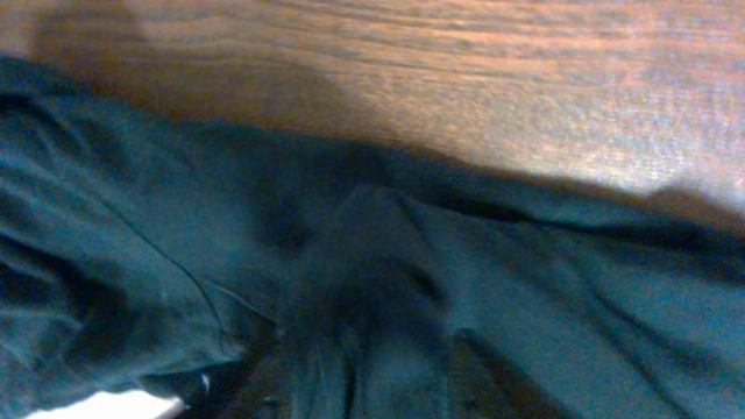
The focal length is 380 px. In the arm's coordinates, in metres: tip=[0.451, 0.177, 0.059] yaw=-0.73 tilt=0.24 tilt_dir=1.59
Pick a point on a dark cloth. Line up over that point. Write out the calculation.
Dark cloth: at (198, 234)
Going straight down, the gripper lands at: (390, 271)
Gap right in the picture ≈ -0.072 m
Gap up in the picture ≈ 0.012 m
Picture right, in the arm's axes = (cos(yaw), sin(yaw)) = (cos(-0.73), sin(-0.73)) = (0.745, -0.667)
Picture up, in the arm's axes = (-sin(yaw), cos(yaw)) = (0.667, 0.745)
Move = gap right × picture right + gap up × picture up = -0.072 × (0.745, -0.667) + 0.012 × (0.667, 0.745) = (-0.046, 0.057) m
Target = tip + move = (0.451, 0.177) + (-0.046, 0.057) = (0.405, 0.234) m
Length of the move = √((-0.046)² + 0.057²) = 0.073 m
Lined up already (within 0.02 m)? 0.073 ≥ 0.02, so no
